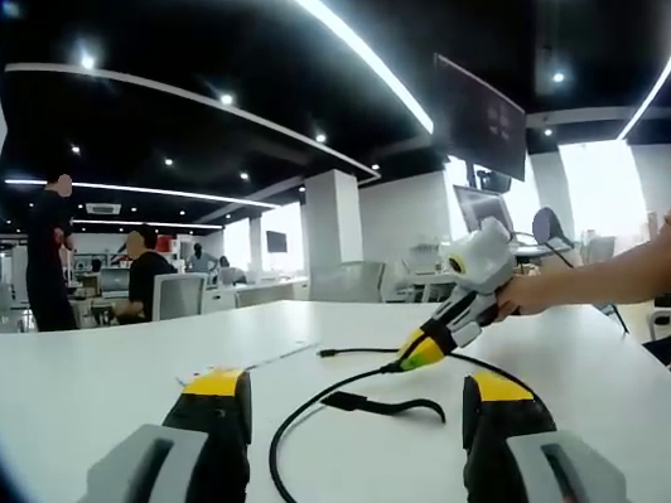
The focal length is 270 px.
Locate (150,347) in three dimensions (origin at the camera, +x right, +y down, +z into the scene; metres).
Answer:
(-0.404, 0.206, 0.448)

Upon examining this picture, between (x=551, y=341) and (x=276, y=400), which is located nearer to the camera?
(x=276, y=400)

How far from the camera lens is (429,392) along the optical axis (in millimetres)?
254

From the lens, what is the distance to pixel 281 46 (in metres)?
1.866

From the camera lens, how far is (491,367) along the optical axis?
277 millimetres

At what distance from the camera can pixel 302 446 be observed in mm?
181

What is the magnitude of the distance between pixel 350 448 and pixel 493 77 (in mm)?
3361

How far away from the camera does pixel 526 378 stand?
22.1 centimetres

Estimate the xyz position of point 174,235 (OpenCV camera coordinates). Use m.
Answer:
(-4.314, -0.426, 6.194)

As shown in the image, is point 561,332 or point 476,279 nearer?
point 476,279

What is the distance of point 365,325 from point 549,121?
4.146 meters

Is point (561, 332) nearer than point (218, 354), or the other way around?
point (561, 332)

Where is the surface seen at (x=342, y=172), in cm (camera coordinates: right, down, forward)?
(11.8, -145.1, 473.3)

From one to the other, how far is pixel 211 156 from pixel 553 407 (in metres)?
4.475

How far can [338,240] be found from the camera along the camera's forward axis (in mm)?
4020

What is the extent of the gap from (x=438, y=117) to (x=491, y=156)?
0.283 meters

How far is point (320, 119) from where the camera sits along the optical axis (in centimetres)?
315.2

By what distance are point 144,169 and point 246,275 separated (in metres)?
2.709

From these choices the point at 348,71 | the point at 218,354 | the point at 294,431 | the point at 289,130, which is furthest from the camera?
the point at 289,130

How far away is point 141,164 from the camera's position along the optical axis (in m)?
3.334

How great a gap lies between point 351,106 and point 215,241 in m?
4.881

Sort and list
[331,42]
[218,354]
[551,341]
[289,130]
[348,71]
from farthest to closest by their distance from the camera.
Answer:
[289,130] → [348,71] → [331,42] → [218,354] → [551,341]

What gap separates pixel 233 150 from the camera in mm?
3679
